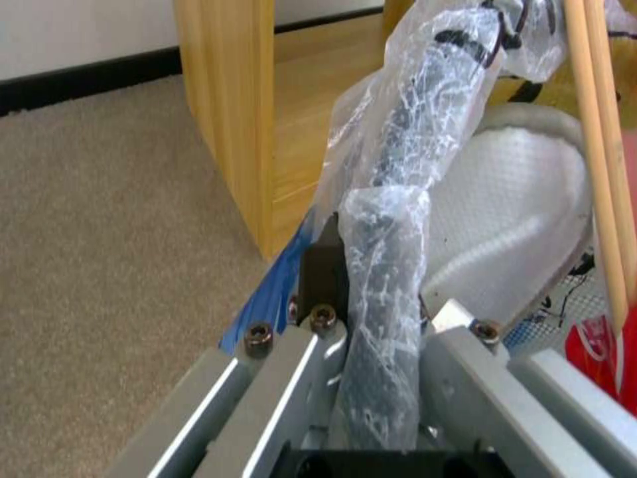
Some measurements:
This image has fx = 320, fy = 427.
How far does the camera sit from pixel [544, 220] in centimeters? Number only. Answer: 14.9
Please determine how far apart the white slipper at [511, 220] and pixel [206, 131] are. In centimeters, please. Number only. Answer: 58.4
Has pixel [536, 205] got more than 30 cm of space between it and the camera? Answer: No.
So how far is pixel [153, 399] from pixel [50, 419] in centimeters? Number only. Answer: 11.4
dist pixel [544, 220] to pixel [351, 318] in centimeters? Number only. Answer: 11.1
